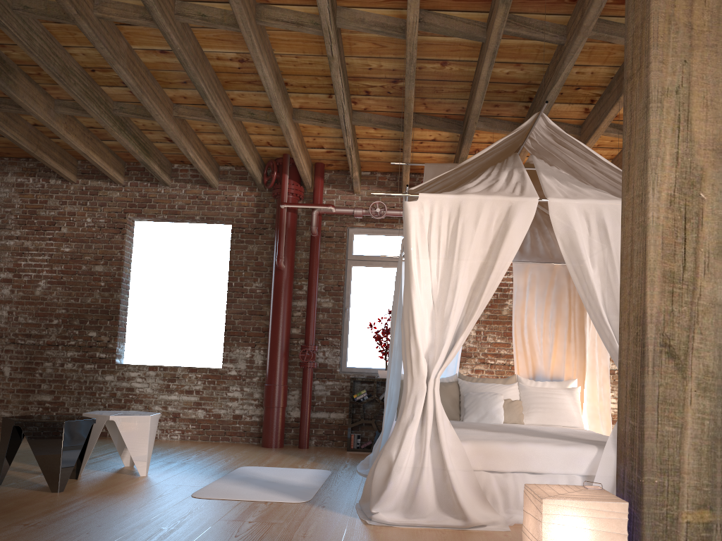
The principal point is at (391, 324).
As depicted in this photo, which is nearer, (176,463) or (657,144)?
(657,144)

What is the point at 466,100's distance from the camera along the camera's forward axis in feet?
18.9

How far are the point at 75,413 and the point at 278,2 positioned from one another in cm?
541

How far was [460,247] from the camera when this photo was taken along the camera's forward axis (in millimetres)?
4001

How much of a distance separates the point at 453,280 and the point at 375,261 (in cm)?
373

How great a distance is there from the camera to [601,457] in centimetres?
397

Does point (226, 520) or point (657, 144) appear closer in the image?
point (657, 144)

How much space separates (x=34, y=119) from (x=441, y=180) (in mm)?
4867

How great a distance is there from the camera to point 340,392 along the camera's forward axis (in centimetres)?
745

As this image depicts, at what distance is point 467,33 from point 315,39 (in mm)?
1215

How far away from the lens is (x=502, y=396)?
5777 mm

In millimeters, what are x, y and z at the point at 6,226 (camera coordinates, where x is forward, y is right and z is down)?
(7647, -4742, -1203)

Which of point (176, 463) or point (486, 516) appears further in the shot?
point (176, 463)

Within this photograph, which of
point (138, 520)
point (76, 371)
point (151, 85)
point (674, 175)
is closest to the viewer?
point (674, 175)

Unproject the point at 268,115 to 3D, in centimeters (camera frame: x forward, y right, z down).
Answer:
(616, -123, -207)

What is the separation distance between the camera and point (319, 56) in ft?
16.8

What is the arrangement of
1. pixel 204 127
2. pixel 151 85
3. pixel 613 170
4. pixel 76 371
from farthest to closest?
pixel 76 371 > pixel 204 127 > pixel 151 85 > pixel 613 170

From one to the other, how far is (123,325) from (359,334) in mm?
2929

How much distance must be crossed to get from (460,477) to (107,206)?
235 inches

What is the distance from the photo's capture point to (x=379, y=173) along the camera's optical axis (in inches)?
301

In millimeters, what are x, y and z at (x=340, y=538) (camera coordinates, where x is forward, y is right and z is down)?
(3421, -276, 1180)

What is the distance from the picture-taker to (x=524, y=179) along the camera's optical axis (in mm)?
4295

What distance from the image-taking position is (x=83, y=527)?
11.2 feet
